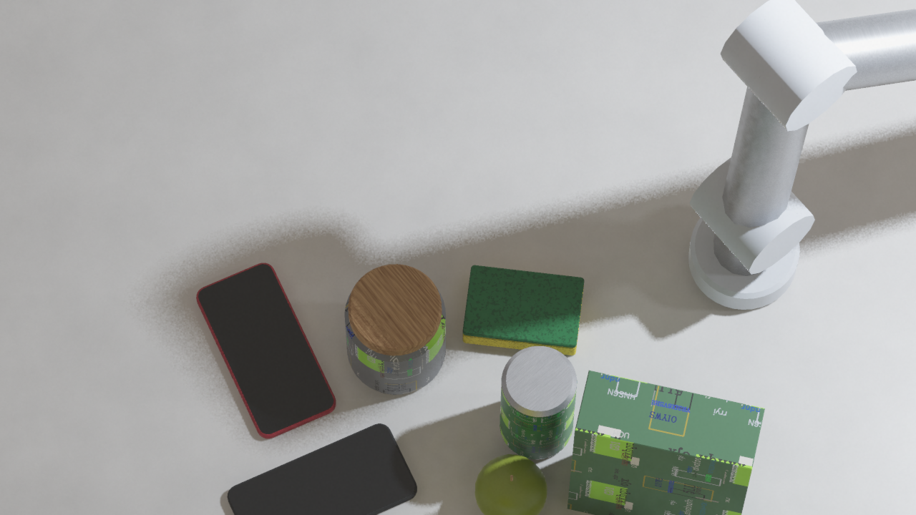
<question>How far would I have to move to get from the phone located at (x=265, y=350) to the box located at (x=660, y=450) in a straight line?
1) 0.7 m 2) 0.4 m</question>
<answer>2) 0.4 m</answer>
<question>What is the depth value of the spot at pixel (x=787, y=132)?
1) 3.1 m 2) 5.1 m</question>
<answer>1) 3.1 m</answer>
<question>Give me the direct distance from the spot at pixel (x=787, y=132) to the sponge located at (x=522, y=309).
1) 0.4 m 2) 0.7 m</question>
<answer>1) 0.4 m</answer>
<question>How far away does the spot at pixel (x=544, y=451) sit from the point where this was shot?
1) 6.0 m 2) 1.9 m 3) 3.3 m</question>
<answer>3) 3.3 m</answer>
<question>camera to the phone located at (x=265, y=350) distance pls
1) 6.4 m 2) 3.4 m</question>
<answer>2) 3.4 m</answer>
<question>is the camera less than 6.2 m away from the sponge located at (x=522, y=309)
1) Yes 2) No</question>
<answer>1) Yes</answer>
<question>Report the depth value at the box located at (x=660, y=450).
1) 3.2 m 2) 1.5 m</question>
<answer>1) 3.2 m</answer>
